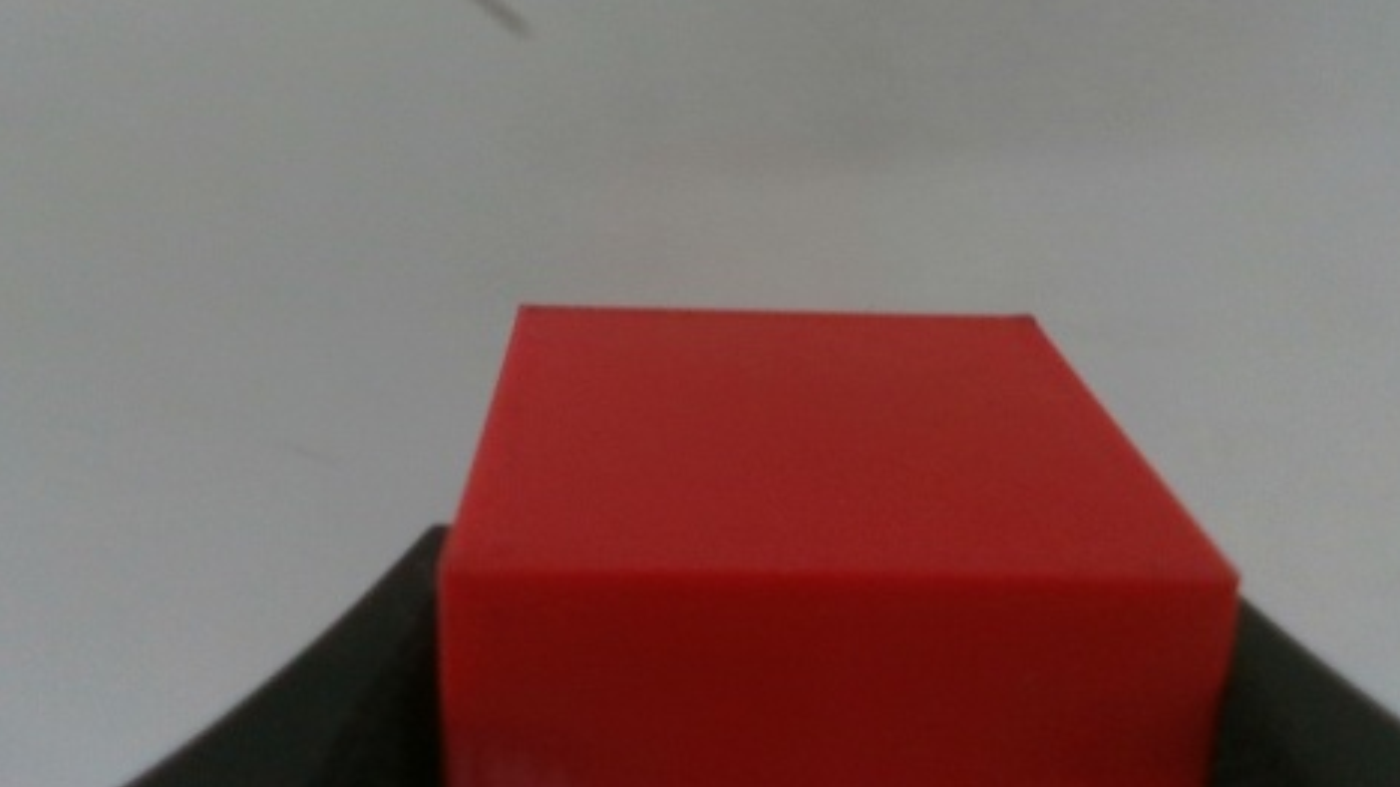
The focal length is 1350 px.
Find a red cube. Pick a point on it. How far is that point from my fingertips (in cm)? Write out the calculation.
Where the fingertips would meet: at (791, 630), depth: about 11.9 cm
Red cube: at (839, 585), depth: about 9.2 cm
Forward = object depth - fingertip depth = 9.2 - 11.9 = -2.7 cm
Right of the fingertips: about 0.2 cm
Down from the fingertips: about -1.0 cm
Total distance = sqrt(forward^2 + right^2 + down^2) = sqrt((-2.7)^2 + 0.2^2 + (-1.0)^2) = 2.9 cm
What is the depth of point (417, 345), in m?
0.20
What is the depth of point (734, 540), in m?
0.10
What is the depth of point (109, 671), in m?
0.21
